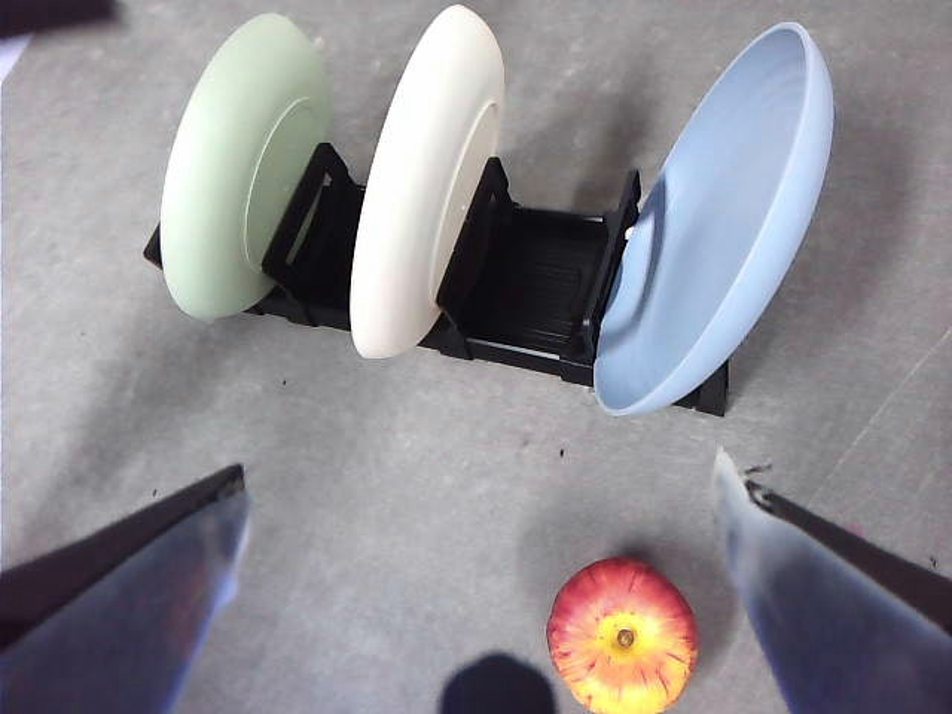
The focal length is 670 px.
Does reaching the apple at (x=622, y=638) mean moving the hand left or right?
right
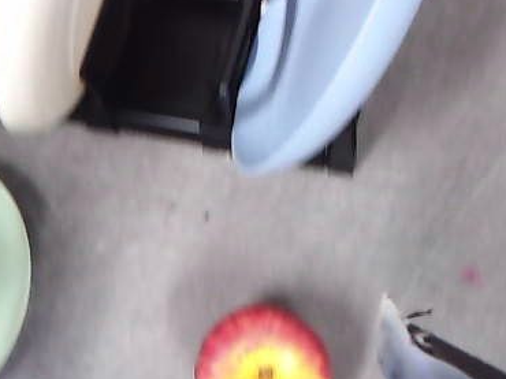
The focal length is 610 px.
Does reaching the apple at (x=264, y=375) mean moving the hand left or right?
right
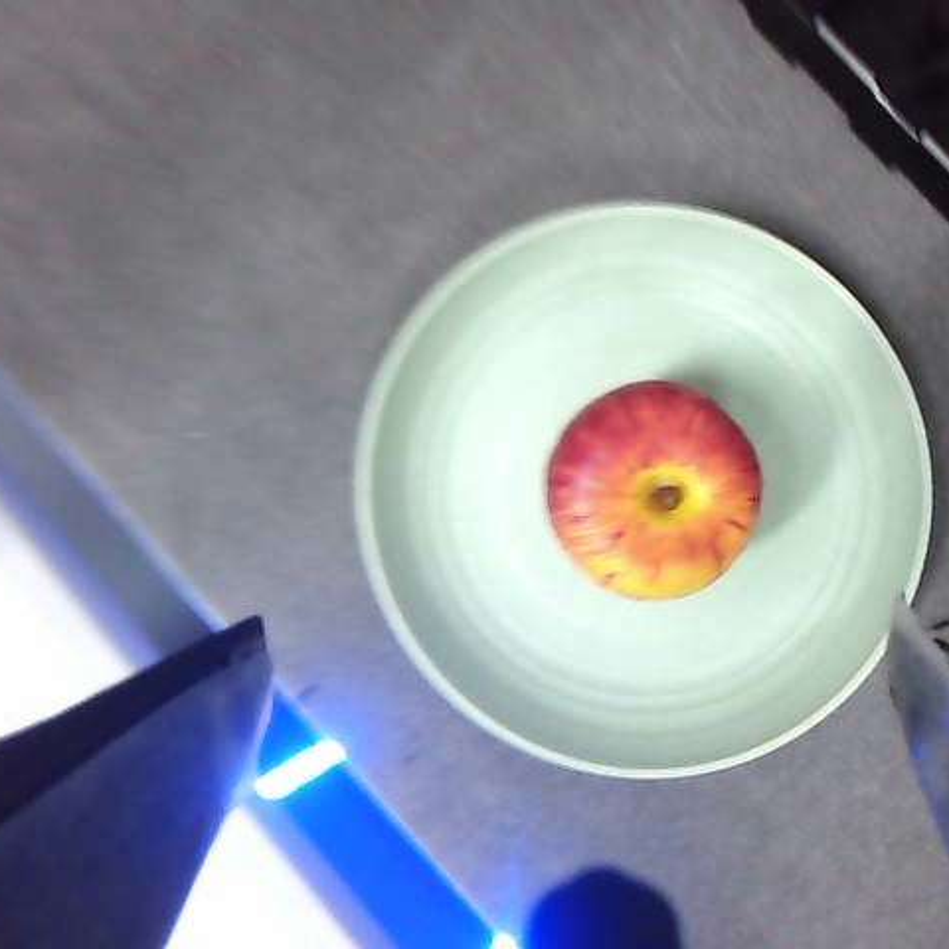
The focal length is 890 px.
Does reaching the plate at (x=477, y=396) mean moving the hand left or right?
left
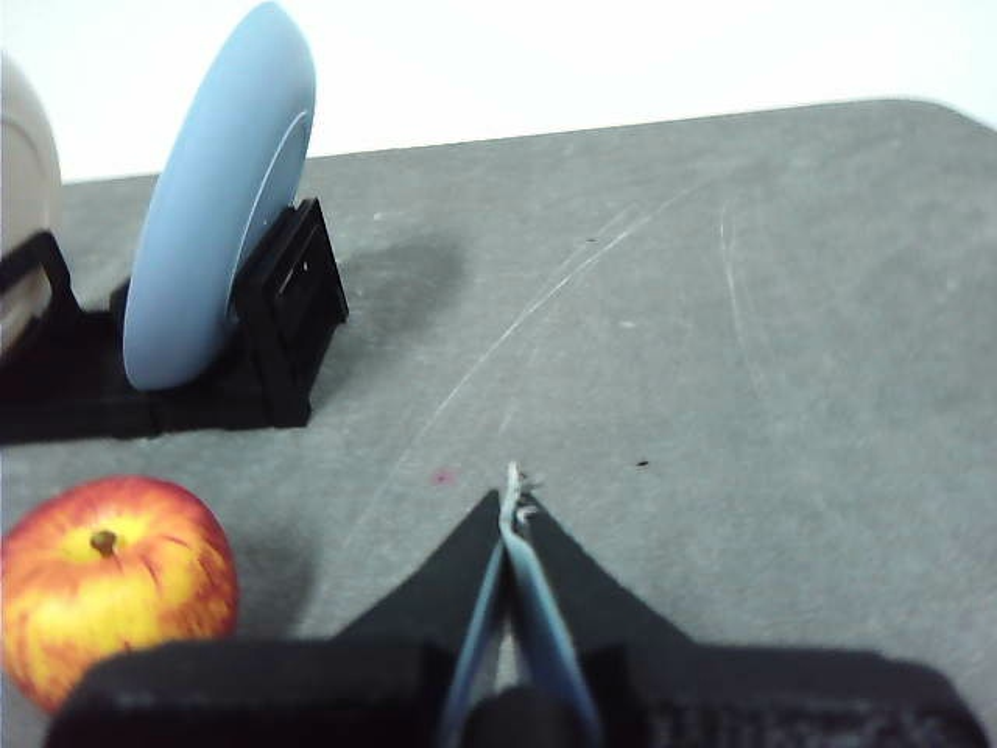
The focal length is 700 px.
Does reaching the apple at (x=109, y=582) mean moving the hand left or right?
left
